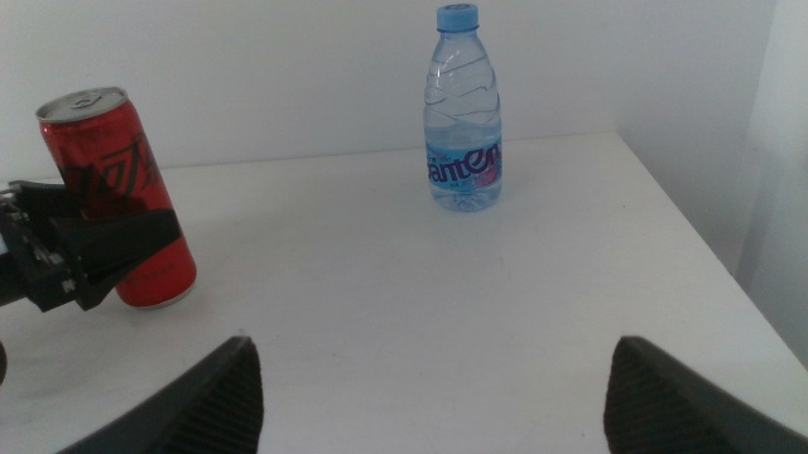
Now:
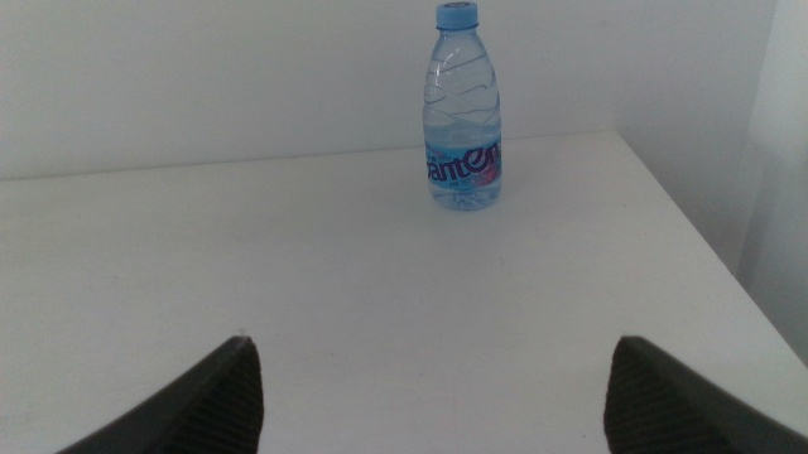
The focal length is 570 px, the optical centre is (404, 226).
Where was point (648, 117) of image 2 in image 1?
[648, 119]
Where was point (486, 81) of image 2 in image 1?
[487, 82]
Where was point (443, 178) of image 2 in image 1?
[444, 179]
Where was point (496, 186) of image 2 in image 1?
[496, 187]
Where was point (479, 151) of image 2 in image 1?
[479, 153]
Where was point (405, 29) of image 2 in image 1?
[406, 31]
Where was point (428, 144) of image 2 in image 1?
[429, 145]
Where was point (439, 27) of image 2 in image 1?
[440, 29]
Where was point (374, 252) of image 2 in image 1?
[374, 253]
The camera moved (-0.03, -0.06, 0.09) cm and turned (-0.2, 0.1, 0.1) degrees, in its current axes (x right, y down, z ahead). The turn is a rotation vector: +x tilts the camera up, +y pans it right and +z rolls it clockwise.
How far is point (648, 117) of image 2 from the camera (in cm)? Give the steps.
In image 1: (648, 119)
Lens distortion: small
Without the rotation = (648, 119) rotated by (0.2, -0.1, -0.1) degrees = (647, 117)
Parallax in x = 647 - 648 = -1 px, too small to triangulate
Depth by eye: about 61.5 cm
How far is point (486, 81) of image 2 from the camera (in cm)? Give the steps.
In image 1: (487, 82)
Lens distortion: small
Without the rotation = (487, 82) rotated by (0.2, -0.1, -0.1) degrees = (486, 80)
Parallax in y = 80 - 81 = -1 px, too small to triangulate
Depth by eye: about 44.7 cm
